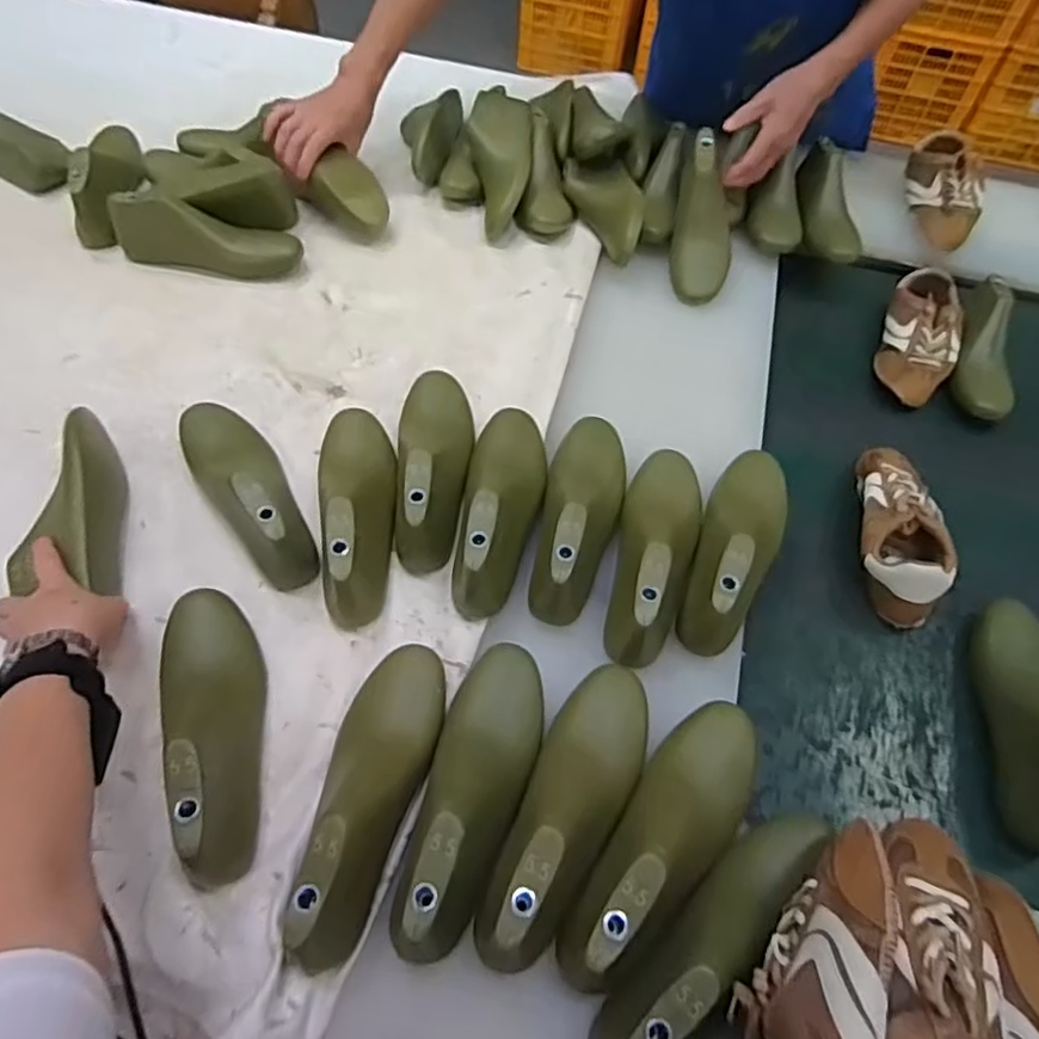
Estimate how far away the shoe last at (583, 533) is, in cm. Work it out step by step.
Edge pixels: (597, 417), (562, 626)
True size ≈ 19.9 cm
Apparent size = √((597 - 562)² + (626 - 417)²) = 212 px
Focal length ≈ 700 px
Depth = focal length × true size / apparent size = 700 × 19.9 / 212 = 65.7 cm
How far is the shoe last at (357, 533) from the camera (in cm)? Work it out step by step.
Edge pixels: (355, 407), (355, 630)
True size ≈ 20.8 cm
Apparent size = 630 - 407 = 223 px
Depth = focal length × true size / apparent size = 700 × 20.8 / 223 = 65.3 cm
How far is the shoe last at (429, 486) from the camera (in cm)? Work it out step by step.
Edge pixels: (441, 371), (420, 576)
True size ≈ 20.1 cm
Apparent size = √((441 - 420)² + (576 - 371)²) = 206 px
Depth = focal length × true size / apparent size = 700 × 20.1 / 206 = 68.3 cm
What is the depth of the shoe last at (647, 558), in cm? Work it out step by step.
Edge pixels: (673, 450), (634, 669)
True size ≈ 20.1 cm
Apparent size = √((673 - 634)² + (669 - 450)²) = 222 px
Depth = focal length × true size / apparent size = 700 × 20.1 / 222 = 63.4 cm
